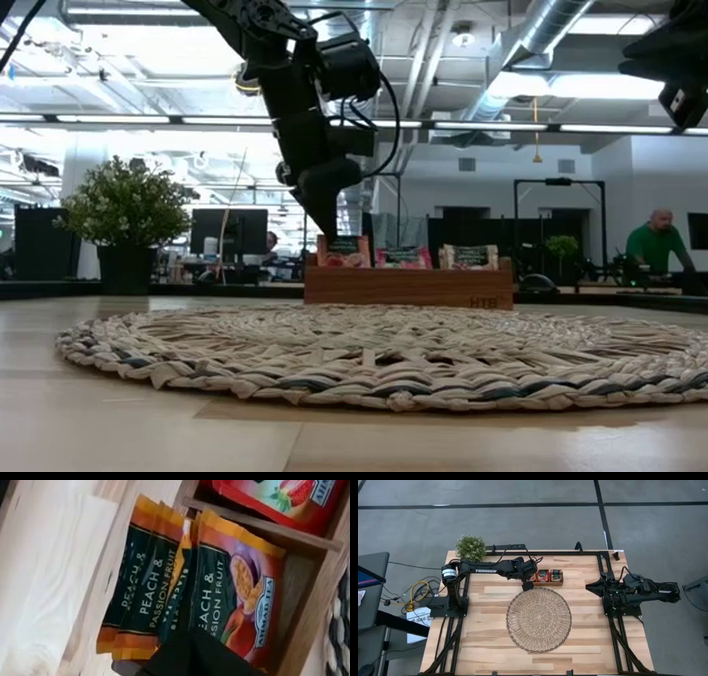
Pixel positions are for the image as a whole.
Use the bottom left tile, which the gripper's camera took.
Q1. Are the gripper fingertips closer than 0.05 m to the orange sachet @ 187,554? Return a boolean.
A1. True

